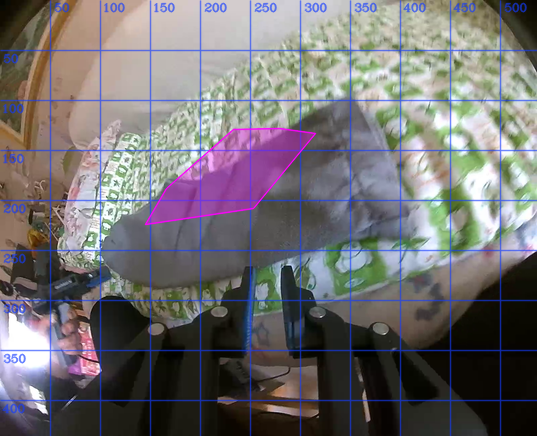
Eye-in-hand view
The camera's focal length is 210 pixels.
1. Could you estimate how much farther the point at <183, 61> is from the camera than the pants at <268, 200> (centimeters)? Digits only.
25.6
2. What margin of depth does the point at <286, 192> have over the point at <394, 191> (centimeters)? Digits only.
6.7
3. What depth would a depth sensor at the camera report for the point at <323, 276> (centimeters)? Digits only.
13.8
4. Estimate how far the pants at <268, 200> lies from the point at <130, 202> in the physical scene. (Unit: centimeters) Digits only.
49.2
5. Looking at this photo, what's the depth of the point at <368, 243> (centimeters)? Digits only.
12.6
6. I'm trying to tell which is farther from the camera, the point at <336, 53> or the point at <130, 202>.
point at <130, 202>
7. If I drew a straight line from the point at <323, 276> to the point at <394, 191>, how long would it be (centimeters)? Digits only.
7.5
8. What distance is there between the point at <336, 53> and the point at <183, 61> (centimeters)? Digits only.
46.4
